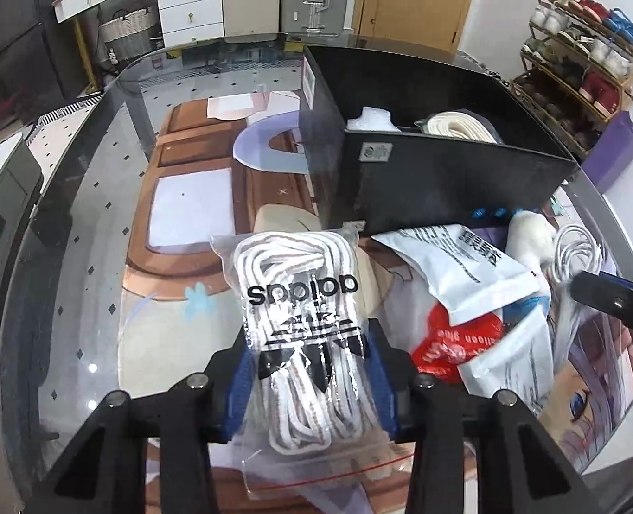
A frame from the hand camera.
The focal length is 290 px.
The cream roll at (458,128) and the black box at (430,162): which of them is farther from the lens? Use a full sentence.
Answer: Of the cream roll at (458,128) and the black box at (430,162), the camera is farther from the cream roll.
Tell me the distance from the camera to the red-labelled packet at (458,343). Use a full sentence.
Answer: The scene depth at the red-labelled packet at (458,343) is 0.110m.
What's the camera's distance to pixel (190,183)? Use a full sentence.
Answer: The camera is separated from pixel (190,183) by 0.178m.
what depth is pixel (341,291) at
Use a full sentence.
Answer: The distance between the lens and pixel (341,291) is 0.111m.
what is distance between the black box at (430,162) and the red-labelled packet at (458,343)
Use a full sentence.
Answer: From the black box at (430,162) to the red-labelled packet at (458,343) it is 0.082m.
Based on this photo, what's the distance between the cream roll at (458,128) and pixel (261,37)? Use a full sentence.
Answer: The distance from the cream roll at (458,128) to pixel (261,37) is 0.410m.
